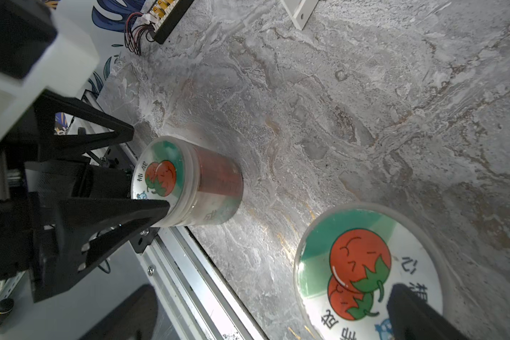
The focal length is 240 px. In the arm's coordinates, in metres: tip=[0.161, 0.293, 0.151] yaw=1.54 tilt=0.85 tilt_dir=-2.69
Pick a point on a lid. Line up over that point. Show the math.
Lid: pixel (361, 252)
Where the gripper would land: (321, 277)
Offset right in the image ≈ 0.025 m
Offset up in the image ≈ 0.014 m
Image right, in the arm's axes = (cos(yaw), sin(yaw)) = (cos(1.54), sin(1.54)) = (0.031, 1.000)
Image up, in the arm's axes = (-sin(yaw), cos(yaw)) = (-1.000, 0.031)
Move = offset right × image right + offset up × image up = 0.025 × (0.031, 1.000) + 0.014 × (-1.000, 0.031) = (-0.013, 0.025) m
New position = tip + move = (0.161, 0.293) + (-0.013, 0.025) = (0.148, 0.318) m
Length of the move = √((-0.013)² + 0.025²) = 0.028 m
Lined up before moving (within 0.02 m)? 0.028 ≥ 0.02, so no
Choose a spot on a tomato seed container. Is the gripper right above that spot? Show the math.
Tomato seed container: pixel (184, 174)
Where the gripper would land: (321, 277)
Offset right in the image ≈ -0.120 m
Offset up in the image ≈ 0.069 m
Image right, in the arm's axes = (cos(yaw), sin(yaw)) = (cos(1.54), sin(1.54)) = (0.031, 1.000)
Image up, in the arm's axes = (-sin(yaw), cos(yaw)) = (-1.000, 0.031)
Move = offset right × image right + offset up × image up = -0.120 × (0.031, 1.000) + 0.069 × (-1.000, 0.031) = (-0.073, -0.118) m
New position = tip + move = (0.161, 0.293) + (-0.073, -0.118) = (0.088, 0.175) m
Length of the move = √((-0.073)² + (-0.118)²) = 0.139 m
Lined up (within 0.02 m)? 0.139 ≥ 0.02, so no
